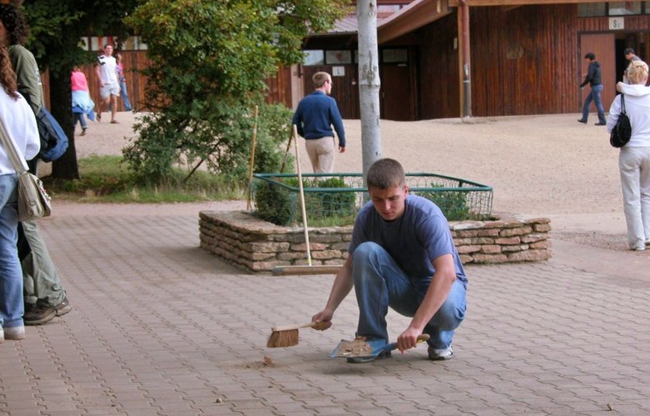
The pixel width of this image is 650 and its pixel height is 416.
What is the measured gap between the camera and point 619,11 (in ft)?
90.3

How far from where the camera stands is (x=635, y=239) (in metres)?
10.3

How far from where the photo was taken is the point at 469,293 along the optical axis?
802 cm

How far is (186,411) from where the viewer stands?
4.77m

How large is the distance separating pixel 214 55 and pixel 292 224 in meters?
5.95

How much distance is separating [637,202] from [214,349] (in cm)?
565

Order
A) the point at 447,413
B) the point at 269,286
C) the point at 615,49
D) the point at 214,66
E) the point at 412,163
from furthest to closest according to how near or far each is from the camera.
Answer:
the point at 615,49, the point at 412,163, the point at 214,66, the point at 269,286, the point at 447,413

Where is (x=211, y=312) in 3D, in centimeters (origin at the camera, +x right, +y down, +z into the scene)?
(-82, 75, 737)

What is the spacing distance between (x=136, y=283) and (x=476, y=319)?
10.4ft

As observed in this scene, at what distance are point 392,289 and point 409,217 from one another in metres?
0.41

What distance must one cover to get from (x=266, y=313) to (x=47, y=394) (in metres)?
2.34

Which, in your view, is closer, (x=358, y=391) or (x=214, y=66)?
(x=358, y=391)

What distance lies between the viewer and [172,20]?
14062mm

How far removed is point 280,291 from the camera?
816 cm

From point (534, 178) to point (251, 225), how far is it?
9444 millimetres

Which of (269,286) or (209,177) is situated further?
(209,177)

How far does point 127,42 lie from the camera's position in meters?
29.1

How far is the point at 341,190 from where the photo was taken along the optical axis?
9.59 metres

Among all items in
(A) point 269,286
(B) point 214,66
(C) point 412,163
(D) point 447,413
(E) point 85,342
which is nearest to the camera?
(D) point 447,413

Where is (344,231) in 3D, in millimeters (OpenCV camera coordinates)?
(172, 207, 9125)

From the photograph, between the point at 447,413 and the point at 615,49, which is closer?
the point at 447,413

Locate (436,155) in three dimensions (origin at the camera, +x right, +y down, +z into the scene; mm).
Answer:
(2128, -995, 19424)

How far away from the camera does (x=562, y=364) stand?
18.4 ft
